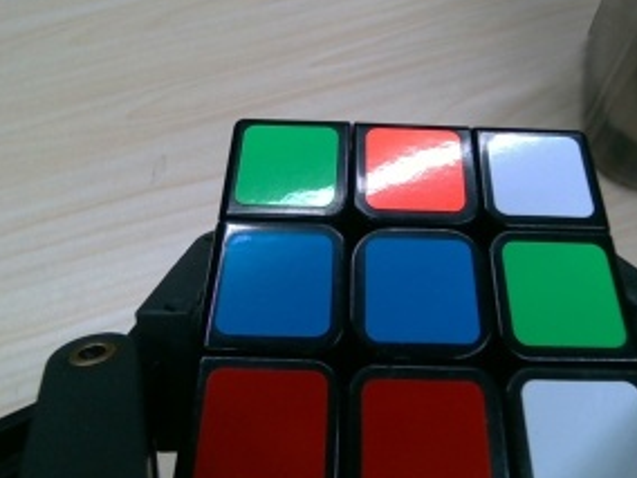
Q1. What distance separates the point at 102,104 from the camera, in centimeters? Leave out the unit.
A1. 25.8

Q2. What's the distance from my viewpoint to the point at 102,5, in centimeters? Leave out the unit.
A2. 30.1

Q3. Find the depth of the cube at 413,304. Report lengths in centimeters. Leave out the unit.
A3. 7.1

